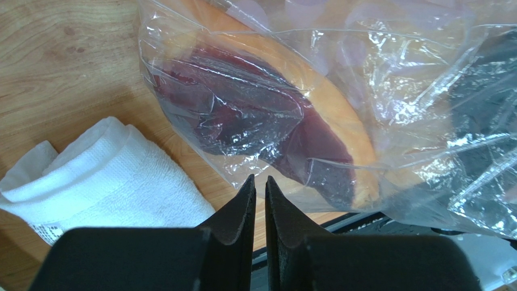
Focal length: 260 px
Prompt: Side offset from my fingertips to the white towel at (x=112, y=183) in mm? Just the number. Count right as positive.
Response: -85

